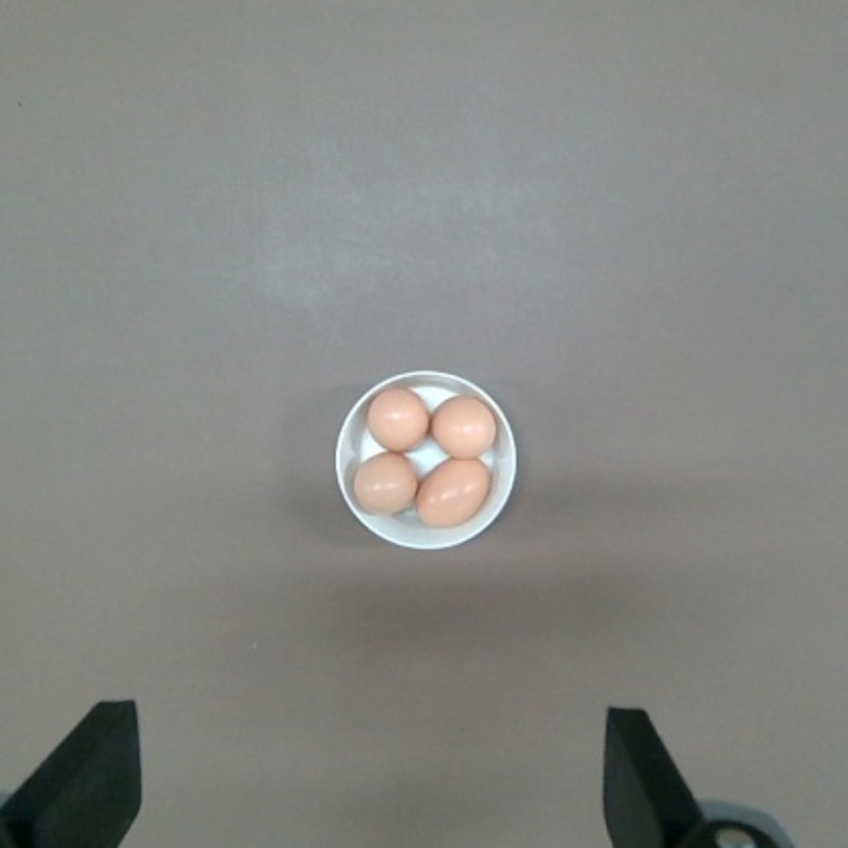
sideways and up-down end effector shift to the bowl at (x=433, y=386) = right by 1.6 centimeters, up by 4.9 centimeters
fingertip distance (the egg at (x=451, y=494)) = 35.6 centimeters
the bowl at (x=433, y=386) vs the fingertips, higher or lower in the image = higher
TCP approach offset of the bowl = 38.7 centimeters
